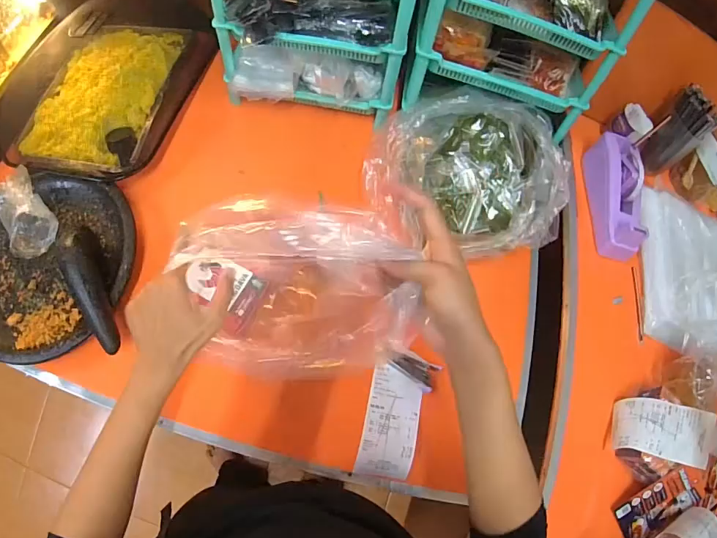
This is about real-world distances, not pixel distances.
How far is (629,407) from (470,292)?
0.397 metres

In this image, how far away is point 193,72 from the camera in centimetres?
77.6

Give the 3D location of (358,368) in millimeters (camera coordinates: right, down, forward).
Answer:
(2, 142, 638)

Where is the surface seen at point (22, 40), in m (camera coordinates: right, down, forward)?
(-0.664, -0.498, 0.654)

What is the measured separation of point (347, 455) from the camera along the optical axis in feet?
1.966

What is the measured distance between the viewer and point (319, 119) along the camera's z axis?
0.805 metres

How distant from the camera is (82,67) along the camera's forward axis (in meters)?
0.705

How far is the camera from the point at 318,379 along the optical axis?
2.056 feet

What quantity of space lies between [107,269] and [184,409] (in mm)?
238

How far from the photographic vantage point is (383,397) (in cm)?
63.0

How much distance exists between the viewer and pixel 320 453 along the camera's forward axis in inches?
23.55

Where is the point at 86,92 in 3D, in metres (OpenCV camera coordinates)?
(-0.487, -0.339, 0.680)

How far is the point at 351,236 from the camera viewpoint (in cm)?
40.7

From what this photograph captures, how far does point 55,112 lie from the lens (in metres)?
0.663
